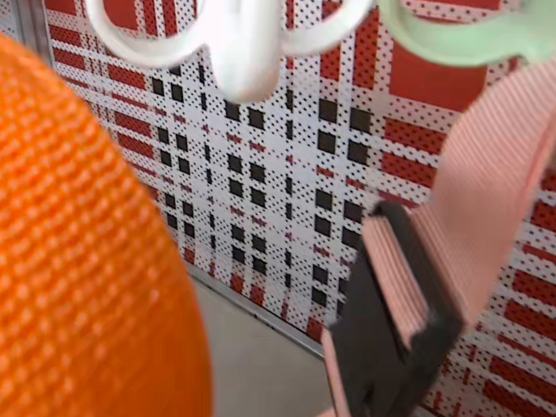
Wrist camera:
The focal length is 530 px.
<question>Guess how far pixel <201, 27> is from the lens. I need it in cm.</question>
<answer>About 14.3 cm</answer>
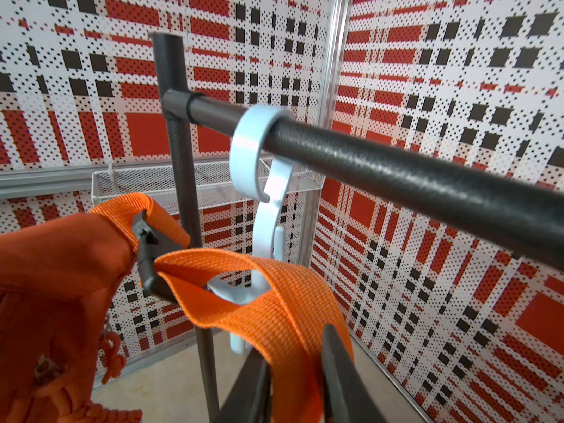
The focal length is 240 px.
<question>Guess how far pixel <420, 200> is from the lens. I need it in cm.</question>
<answer>About 7.4 cm</answer>
